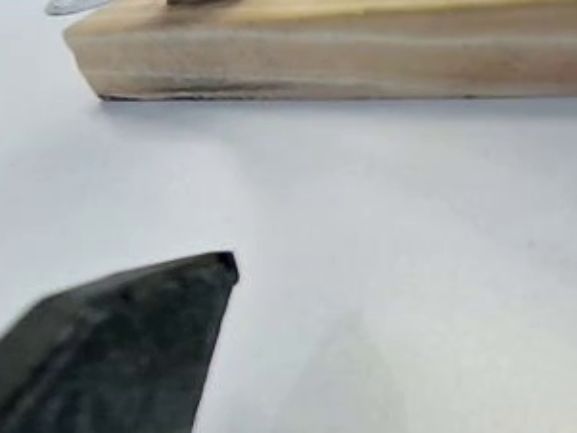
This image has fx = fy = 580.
> Say the depth of pixel (127,85). Answer in cm.
roughly 25.6 cm
> Say the depth of pixel (160,317). Answer in cm.
roughly 8.6 cm
> Estimate how far from the lens pixel (98,217) is. Answer in cm.
roughly 19.1 cm
> What's the camera's distance to pixel (100,85)? Answer in cm.
roughly 26.4 cm
> From where this photo was taken, how far away is pixel (148,83)? Answer in cm.
roughly 24.9 cm
